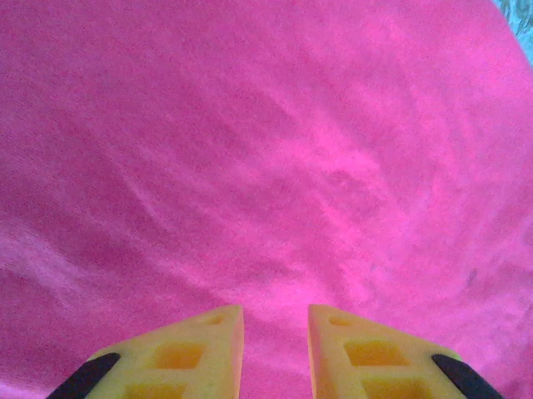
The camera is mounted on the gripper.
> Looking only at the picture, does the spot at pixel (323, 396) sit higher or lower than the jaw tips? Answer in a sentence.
In the picture, the spot at pixel (323, 396) appears lower than the jaw tips.
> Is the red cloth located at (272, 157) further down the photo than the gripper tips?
No.
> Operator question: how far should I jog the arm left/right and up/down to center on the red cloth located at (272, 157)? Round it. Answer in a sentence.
Correction is 0.00 meters left and 0.03 meters up.
